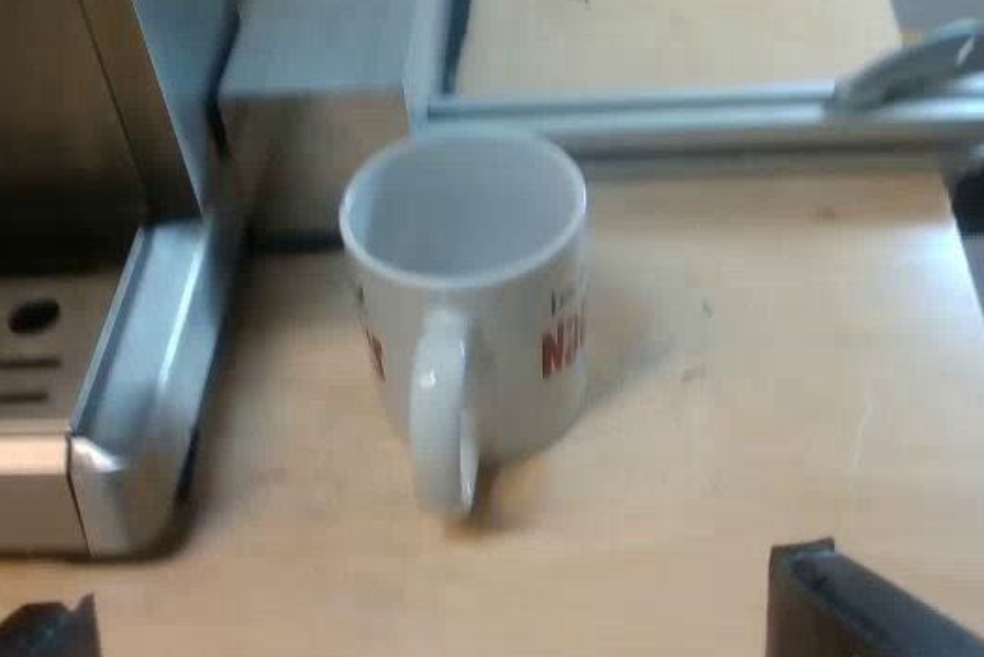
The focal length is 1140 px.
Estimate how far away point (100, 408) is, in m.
0.387
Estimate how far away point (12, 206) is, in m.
0.461
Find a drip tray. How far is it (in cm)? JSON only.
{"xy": [0, 414], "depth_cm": 38.8}
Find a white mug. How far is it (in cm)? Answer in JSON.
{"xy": [463, 219], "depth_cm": 42.4}
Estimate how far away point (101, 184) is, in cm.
44.9
